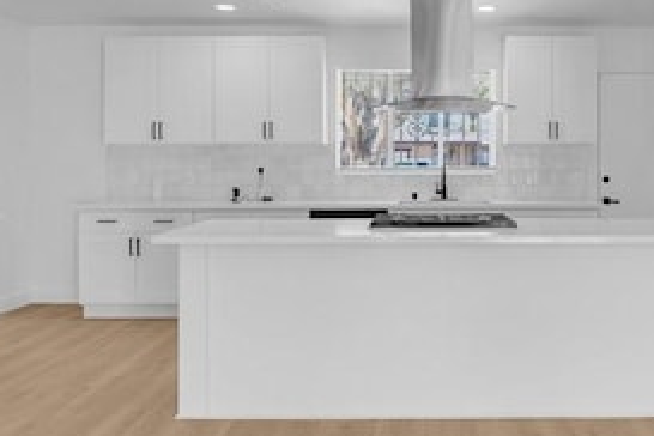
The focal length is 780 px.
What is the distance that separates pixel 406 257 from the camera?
403cm

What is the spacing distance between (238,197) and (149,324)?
4.46 feet

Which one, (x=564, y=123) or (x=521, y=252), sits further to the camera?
(x=564, y=123)

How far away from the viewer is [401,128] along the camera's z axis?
7.19 meters

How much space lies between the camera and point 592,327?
12.8 feet

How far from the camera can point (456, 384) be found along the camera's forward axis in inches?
158

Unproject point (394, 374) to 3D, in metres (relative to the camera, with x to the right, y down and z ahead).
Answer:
(0.36, 0.80, 4.06)

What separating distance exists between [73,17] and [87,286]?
232 cm

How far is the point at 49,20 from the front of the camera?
7.23 m

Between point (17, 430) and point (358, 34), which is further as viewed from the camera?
point (358, 34)

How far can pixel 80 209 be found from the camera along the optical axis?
6946mm

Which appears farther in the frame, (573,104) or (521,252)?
(573,104)

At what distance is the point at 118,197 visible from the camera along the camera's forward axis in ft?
24.7

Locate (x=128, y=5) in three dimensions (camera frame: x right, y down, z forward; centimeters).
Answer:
(-155, -171, 649)

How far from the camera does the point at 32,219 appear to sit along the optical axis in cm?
759

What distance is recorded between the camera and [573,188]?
7002mm

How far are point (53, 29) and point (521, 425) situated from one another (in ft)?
18.7

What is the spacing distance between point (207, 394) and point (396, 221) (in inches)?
53.8

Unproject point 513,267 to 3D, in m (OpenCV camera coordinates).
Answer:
(0.97, 0.25, 3.95)

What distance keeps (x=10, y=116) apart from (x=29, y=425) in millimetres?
3819

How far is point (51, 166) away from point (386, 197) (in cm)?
306
